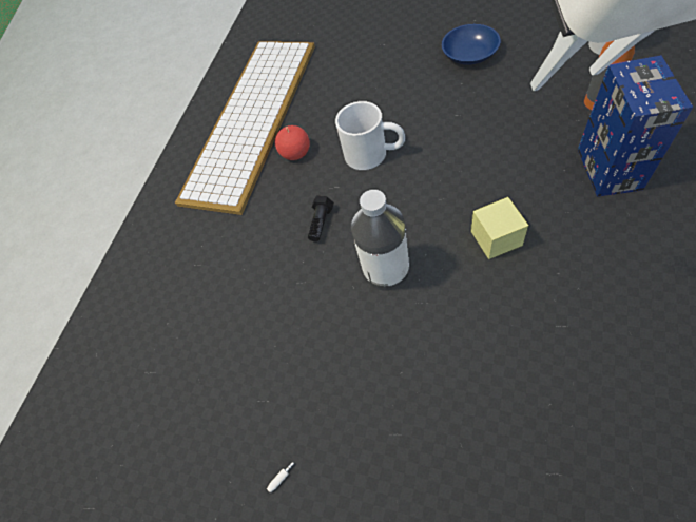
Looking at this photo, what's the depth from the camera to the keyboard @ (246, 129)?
89.0 centimeters.
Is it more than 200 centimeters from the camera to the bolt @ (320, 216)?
Nope.
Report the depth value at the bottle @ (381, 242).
58.6 centimeters.
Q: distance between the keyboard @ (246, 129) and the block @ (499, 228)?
50.7 centimeters.
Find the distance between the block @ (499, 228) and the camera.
65.4 centimeters.
